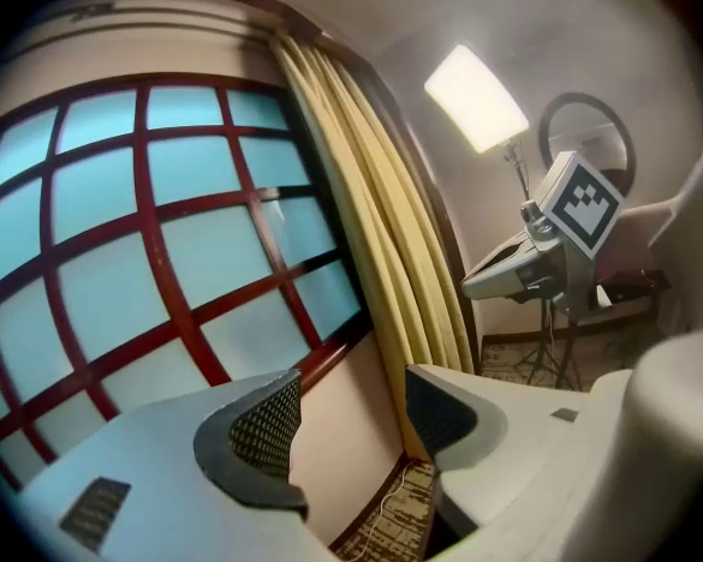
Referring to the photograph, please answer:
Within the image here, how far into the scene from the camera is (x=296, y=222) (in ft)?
1.86

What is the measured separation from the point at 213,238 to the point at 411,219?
70.3 cm

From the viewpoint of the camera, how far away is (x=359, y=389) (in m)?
0.63

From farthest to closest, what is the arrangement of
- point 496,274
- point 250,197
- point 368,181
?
1. point 368,181
2. point 250,197
3. point 496,274

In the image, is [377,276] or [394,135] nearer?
[377,276]

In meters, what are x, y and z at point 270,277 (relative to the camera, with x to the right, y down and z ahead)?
(-0.226, -0.008, 0.485)

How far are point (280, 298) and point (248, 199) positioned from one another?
303 millimetres

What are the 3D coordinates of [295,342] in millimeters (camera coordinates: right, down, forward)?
(-167, 184, 511)

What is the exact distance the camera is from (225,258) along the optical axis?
0.41 m

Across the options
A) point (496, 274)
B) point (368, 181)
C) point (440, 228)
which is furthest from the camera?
point (440, 228)

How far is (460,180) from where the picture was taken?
1.02 meters

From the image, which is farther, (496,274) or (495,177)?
(495,177)

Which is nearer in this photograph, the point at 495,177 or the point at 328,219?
the point at 328,219

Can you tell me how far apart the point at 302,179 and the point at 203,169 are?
331 mm

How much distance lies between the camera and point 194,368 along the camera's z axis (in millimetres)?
316

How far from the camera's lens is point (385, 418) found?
27.94 inches

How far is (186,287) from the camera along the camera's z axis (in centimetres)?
33.4

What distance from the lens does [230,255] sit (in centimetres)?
41.4

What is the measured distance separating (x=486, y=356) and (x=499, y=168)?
145.8 cm

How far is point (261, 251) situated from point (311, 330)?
0.28 metres

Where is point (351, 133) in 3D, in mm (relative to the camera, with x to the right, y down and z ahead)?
(-1, -556, 574)

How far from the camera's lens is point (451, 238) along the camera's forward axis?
861 mm

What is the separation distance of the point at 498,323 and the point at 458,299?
704mm
